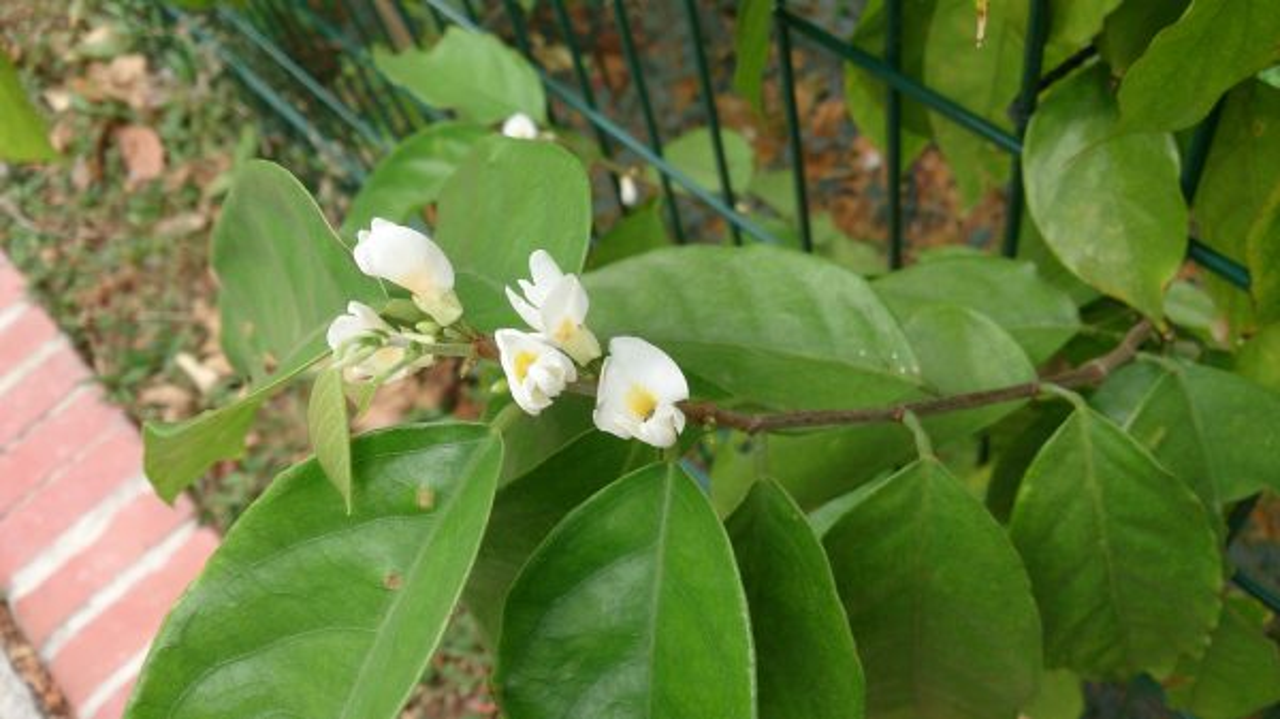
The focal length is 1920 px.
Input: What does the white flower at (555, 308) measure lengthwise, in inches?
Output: 0.9
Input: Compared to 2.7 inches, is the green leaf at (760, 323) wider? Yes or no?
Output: No.
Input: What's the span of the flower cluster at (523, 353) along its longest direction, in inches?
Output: 2.6
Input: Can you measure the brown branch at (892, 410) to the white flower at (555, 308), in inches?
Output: 3.6
